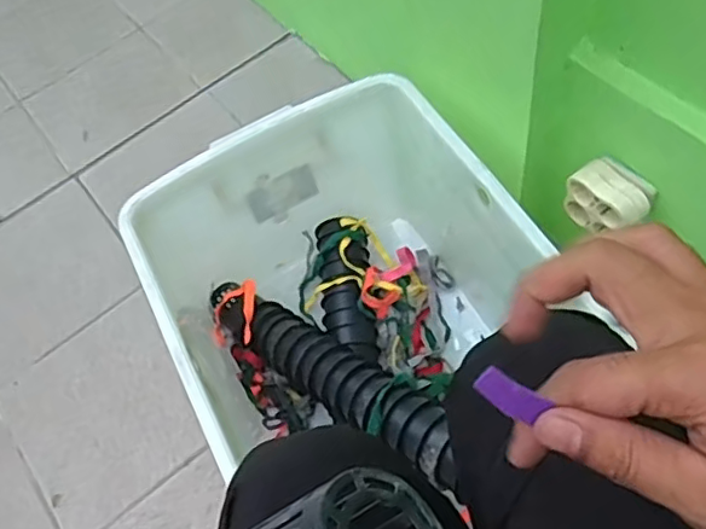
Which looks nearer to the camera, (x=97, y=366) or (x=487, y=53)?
(x=487, y=53)

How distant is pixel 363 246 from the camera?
97.9cm

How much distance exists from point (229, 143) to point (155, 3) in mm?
792

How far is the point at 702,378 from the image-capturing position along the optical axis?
21.5 cm

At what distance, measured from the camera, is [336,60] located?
1.264m

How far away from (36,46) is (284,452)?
131.4 centimetres

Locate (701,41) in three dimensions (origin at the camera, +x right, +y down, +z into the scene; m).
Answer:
(0.343, -0.220, 0.673)

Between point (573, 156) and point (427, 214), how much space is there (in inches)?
8.34

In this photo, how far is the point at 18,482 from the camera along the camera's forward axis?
3.160ft

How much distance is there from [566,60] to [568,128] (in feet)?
0.335

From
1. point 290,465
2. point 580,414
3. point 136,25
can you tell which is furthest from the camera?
point 136,25

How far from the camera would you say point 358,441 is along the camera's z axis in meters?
0.434

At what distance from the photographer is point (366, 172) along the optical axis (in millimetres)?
1031

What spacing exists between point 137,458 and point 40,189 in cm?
55.2

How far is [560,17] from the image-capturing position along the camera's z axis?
74.8 cm

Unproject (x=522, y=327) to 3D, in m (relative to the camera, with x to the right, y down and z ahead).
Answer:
(0.069, 0.026, 0.277)

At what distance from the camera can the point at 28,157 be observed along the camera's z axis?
1.275 metres

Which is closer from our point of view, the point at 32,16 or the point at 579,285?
the point at 579,285

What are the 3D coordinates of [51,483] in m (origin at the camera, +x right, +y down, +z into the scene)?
(-0.424, 0.309, 0.962)

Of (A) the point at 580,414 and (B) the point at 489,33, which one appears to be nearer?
(A) the point at 580,414

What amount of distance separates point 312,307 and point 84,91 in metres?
0.733

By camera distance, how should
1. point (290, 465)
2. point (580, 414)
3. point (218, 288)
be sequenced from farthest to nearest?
point (218, 288) > point (290, 465) > point (580, 414)

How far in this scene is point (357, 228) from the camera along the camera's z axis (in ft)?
3.189
